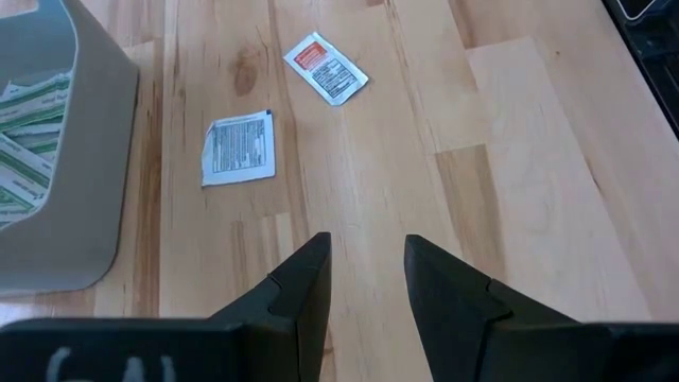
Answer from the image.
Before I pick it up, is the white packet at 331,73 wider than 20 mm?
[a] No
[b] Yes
[b]
